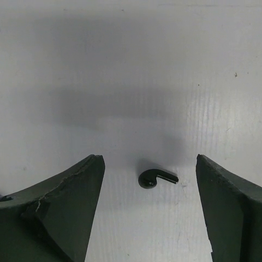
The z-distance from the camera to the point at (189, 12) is 15.2 centimeters.
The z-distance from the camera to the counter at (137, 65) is 16.2 centimeters.
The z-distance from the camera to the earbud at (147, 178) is 17.3 centimeters.
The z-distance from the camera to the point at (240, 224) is 7.1 centimeters.
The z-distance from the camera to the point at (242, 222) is 6.9 centimeters.
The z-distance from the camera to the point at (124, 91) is 16.6 centimeters.
